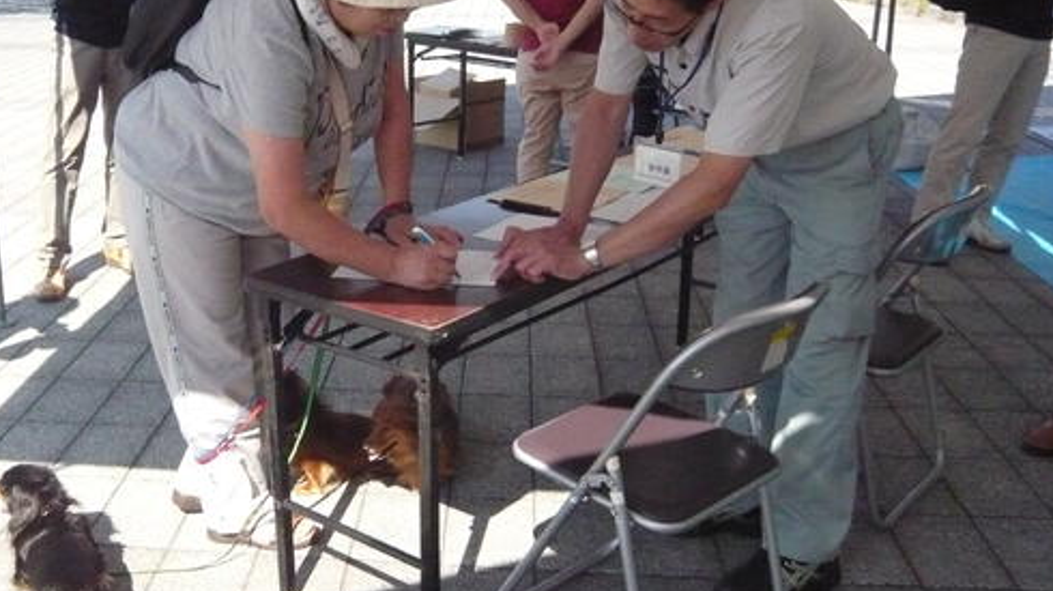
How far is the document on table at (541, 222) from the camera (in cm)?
261.1
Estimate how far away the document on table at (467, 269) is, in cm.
231.2
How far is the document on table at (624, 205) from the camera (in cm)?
274.6
